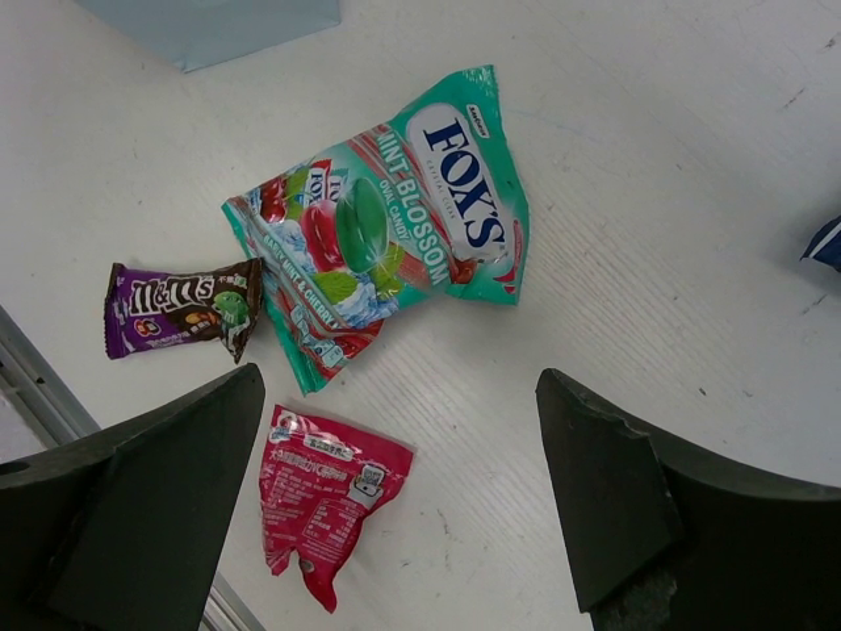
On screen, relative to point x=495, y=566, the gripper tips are higher.
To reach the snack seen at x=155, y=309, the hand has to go left.
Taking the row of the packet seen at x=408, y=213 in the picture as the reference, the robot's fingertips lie below it.
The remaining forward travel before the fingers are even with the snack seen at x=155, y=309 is 118 millimetres.
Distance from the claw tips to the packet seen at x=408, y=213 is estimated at 129 millimetres.
